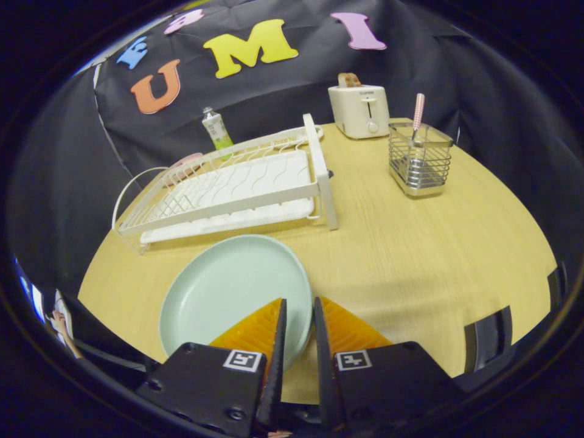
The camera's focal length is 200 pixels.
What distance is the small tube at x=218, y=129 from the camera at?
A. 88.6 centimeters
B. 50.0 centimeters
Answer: B
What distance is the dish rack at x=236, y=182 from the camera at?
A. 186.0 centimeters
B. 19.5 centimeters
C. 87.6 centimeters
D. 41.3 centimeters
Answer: D
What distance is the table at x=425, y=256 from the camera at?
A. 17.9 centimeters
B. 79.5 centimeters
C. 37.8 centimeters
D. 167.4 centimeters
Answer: A
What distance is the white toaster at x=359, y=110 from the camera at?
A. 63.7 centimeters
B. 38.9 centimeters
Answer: B
